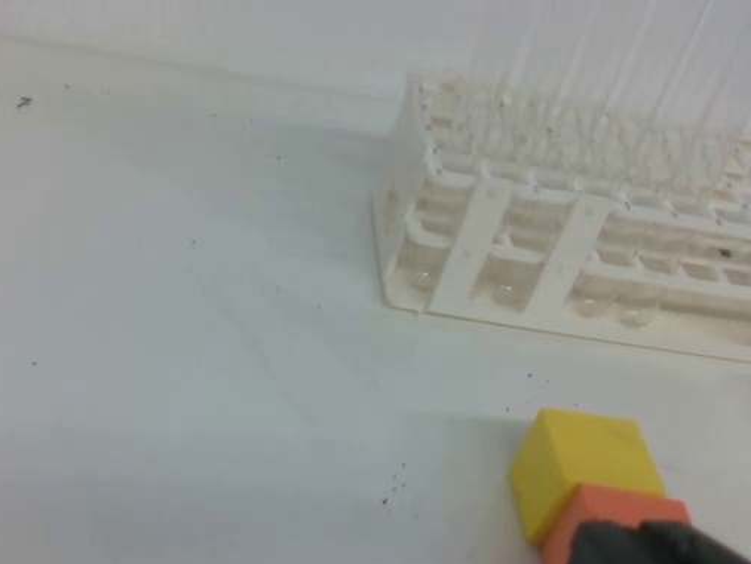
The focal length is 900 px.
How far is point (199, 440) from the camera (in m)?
0.308
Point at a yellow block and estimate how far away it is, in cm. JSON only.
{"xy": [572, 448], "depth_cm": 28.5}
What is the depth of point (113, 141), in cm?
48.6
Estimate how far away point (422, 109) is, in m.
0.416
